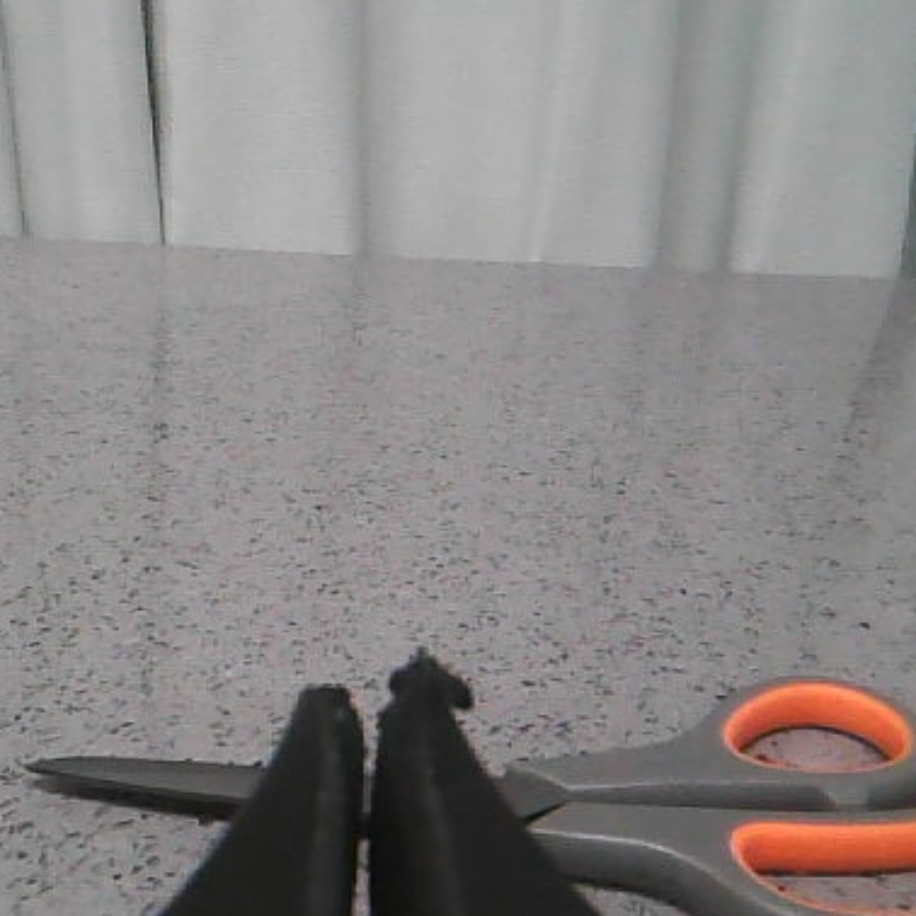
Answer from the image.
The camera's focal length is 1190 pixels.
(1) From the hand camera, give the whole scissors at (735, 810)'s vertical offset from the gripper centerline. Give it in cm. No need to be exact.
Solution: Down: 8 centimeters.
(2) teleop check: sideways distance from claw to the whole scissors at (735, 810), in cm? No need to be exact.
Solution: Right: 7 centimeters.
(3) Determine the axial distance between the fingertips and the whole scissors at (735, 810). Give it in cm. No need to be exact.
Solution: 9 centimeters.
